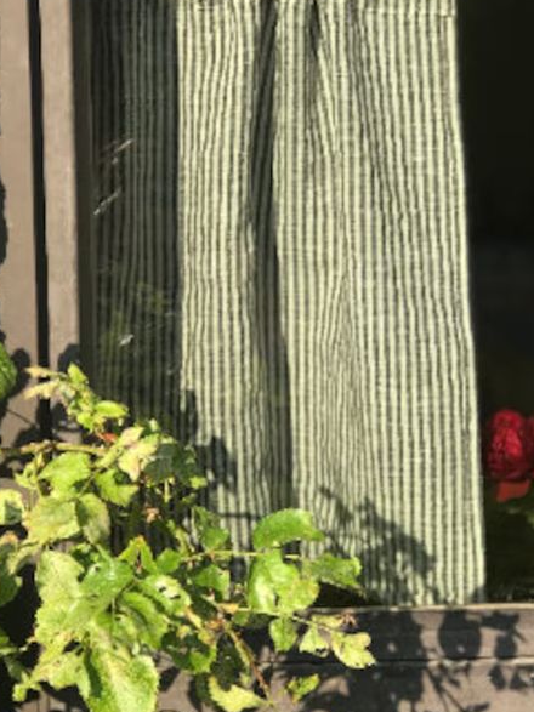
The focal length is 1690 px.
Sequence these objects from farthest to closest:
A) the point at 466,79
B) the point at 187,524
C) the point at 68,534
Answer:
the point at 466,79, the point at 187,524, the point at 68,534

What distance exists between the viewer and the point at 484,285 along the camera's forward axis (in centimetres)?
661

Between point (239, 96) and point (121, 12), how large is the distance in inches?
7.8

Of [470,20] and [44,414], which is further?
[470,20]

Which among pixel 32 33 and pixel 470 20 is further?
pixel 470 20

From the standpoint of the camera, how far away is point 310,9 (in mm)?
2399

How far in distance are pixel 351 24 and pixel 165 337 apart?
20.2 inches

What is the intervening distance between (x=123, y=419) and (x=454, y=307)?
51cm

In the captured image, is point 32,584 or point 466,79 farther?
point 466,79

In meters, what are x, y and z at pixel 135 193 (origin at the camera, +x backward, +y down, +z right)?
(-2.38, -0.23, -0.18)

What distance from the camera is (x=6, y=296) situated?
2169mm

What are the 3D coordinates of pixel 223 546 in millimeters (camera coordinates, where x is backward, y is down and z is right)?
(-2279, 257, -58)

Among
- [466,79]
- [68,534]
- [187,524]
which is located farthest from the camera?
[466,79]

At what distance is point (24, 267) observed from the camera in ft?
7.09

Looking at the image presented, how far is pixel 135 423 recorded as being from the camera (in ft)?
7.77

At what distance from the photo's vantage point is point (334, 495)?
96.0 inches

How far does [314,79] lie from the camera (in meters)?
2.42

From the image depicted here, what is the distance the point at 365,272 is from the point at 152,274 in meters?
0.30

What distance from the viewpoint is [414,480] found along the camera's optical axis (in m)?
2.42

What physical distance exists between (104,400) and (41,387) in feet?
0.67

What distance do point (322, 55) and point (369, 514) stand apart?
2.16ft

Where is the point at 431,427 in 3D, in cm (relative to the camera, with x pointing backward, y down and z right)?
(-241, 10, 24)

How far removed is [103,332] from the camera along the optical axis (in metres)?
2.35
